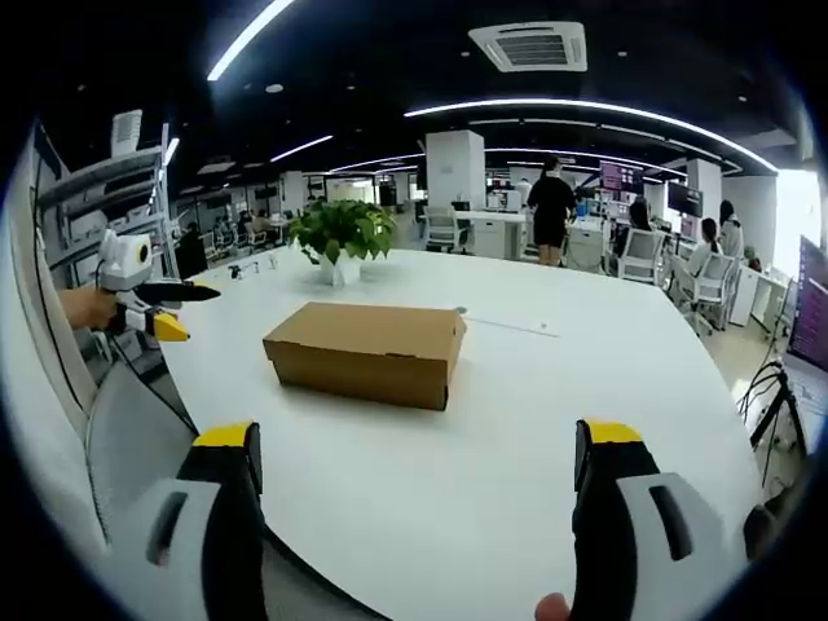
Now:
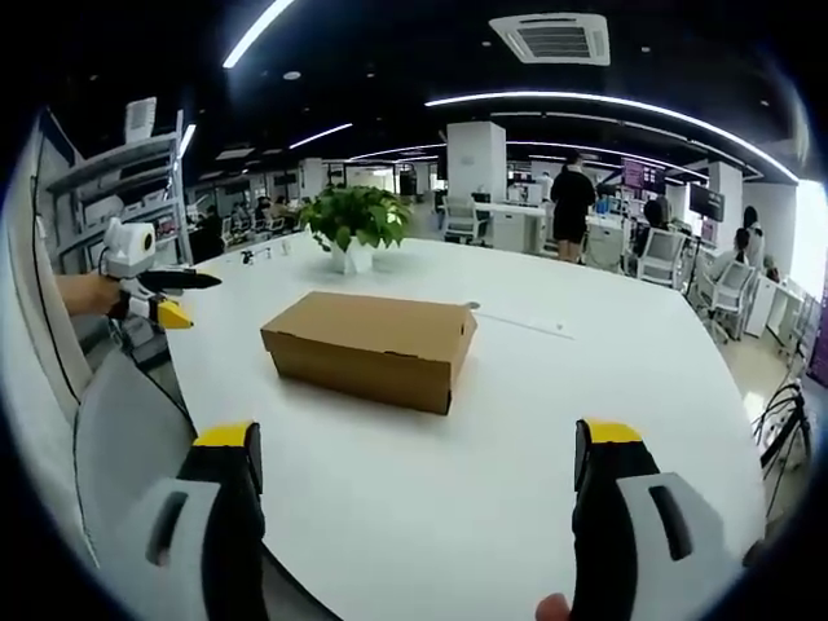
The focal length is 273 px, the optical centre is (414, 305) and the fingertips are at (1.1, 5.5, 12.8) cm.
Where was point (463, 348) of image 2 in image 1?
[456, 349]
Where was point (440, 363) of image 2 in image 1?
[437, 361]
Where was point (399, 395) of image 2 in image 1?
[397, 394]
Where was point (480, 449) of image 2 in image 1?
[478, 441]
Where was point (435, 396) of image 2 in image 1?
[433, 393]
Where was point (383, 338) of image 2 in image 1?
[381, 341]
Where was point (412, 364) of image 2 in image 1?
[409, 364]
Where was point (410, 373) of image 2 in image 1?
[408, 373]
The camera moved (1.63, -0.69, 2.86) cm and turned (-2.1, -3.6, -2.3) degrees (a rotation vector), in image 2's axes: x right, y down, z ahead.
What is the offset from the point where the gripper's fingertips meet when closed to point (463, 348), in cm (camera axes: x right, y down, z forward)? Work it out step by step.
Same point in image 1: (456, 349)
Lens distortion: small
Without the rotation = (456, 349) rotated by (2.1, 3.6, 2.3) degrees = (472, 341)
Shift in x = 472 - 463 = 9 px, too small to triangulate
Estimated depth ≈ 36.4 cm
Right of the camera ≈ 6.7 cm
Down from the camera ≈ 5.8 cm
Offset = (right, down, depth) - fingertips = (6.7, 5.8, 36.4) - (1.1, 5.5, 12.8) = (5.6, 0.3, 23.6) cm
Between the fingers? no
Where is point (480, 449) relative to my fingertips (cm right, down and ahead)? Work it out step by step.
Same point in image 1: (478, 441)
Lens distortion: too large to triangulate
Estimated depth ≈ 28.2 cm
Right of the camera ≈ 7.7 cm
Down from the camera ≈ 16.9 cm
Offset = (right, down, depth) - fingertips = (7.7, 16.9, 28.2) - (1.1, 5.5, 12.8) = (6.6, 11.4, 15.4) cm
Between the fingers? no
